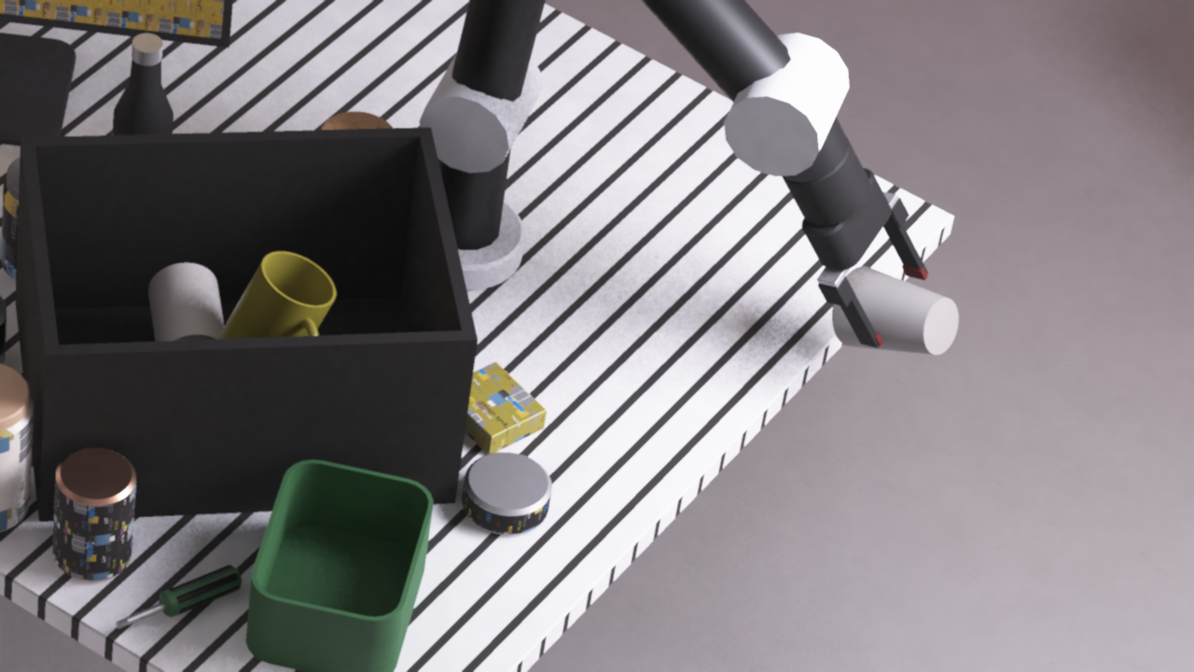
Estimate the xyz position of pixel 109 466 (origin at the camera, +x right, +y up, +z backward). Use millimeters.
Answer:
(-451, -120, -3831)

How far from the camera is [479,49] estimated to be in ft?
13.23

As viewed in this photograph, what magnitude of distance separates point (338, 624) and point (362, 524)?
18.9 cm

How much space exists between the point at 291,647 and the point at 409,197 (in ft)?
1.73

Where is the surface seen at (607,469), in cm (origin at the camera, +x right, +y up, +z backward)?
(1.1, -13.1, -406.1)

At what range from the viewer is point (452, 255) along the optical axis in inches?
154.81

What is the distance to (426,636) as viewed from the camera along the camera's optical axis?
12.712ft

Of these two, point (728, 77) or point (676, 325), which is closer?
point (728, 77)

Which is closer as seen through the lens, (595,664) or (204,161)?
(204,161)

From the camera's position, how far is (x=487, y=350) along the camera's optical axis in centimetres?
416.2

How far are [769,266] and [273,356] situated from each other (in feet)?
2.25

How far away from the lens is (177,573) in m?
3.89

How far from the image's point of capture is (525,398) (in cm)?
408.1

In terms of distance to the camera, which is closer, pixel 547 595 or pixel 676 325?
pixel 547 595

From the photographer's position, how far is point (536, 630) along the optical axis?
12.783 feet

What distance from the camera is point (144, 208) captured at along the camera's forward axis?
405.4 centimetres

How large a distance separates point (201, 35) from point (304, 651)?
0.78 metres
